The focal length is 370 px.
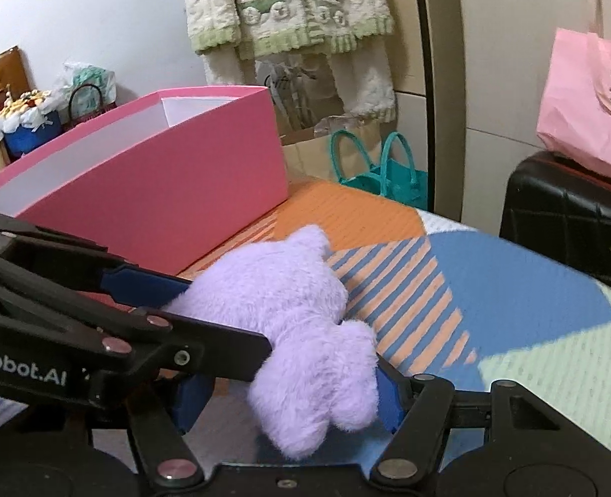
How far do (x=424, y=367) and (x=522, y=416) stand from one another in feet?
0.361

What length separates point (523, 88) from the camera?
0.690 metres

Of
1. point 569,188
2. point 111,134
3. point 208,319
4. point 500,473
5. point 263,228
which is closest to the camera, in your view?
point 500,473

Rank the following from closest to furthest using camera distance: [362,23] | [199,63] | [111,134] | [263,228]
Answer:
[263,228] → [111,134] → [362,23] → [199,63]

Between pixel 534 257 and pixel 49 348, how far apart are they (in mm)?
285

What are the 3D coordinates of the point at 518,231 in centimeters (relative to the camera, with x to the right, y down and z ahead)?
(43.2, -4.2, 66.7)

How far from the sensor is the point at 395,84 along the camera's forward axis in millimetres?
1100

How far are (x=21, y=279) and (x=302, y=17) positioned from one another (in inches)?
36.71

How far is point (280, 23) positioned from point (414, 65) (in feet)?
1.439

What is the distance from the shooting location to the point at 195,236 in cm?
28.1

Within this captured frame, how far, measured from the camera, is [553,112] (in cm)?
56.5

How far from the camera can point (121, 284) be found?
0.150 meters

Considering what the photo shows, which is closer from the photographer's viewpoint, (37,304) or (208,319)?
(37,304)

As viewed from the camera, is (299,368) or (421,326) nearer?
(299,368)

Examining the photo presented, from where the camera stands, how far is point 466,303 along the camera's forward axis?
21.3 centimetres

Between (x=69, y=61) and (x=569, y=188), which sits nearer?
(x=569, y=188)

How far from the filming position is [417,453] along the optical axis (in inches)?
2.36

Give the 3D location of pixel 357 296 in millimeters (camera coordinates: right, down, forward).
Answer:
(33, 30, 232)

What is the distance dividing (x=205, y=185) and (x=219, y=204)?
0.023 meters

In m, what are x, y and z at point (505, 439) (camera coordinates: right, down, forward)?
(0.039, 0.035, 0.057)

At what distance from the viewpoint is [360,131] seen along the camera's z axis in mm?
1082

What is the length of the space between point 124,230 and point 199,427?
5.49 inches

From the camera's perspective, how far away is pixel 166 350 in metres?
0.094
